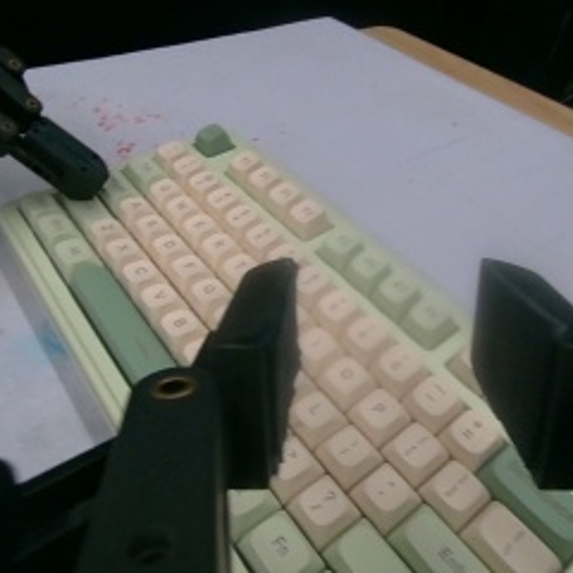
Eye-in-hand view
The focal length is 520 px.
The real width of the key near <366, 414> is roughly 17 mm.
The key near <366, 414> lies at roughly 188 mm from the camera.
